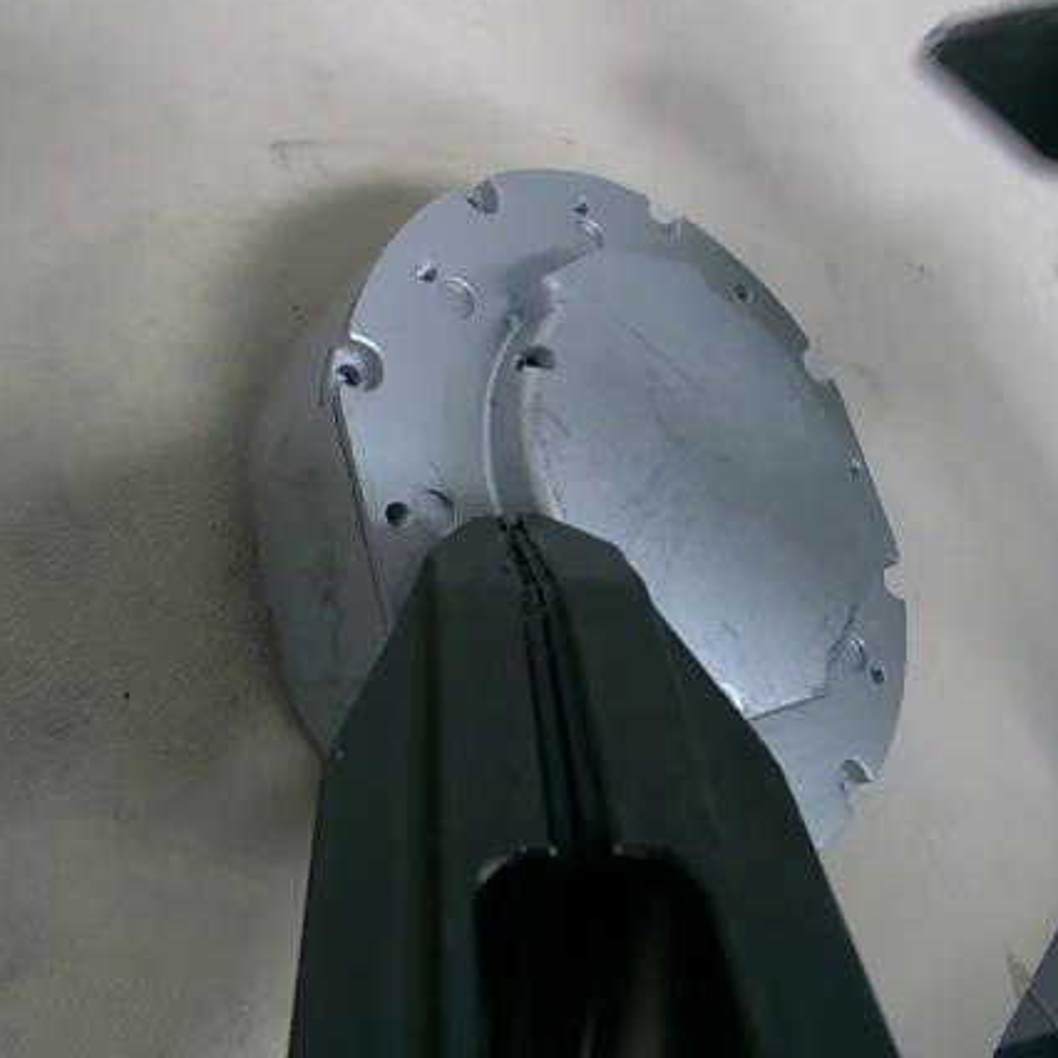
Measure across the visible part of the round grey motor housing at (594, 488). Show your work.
True span ≈ 9.2 cm
Endpoints: (260, 422), (893, 547)
Span in pixels = √((893 − 260)² + (547 − 422)²) = 645 px
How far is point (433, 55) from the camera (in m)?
0.177
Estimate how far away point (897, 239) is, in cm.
25.0
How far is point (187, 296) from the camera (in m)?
0.134
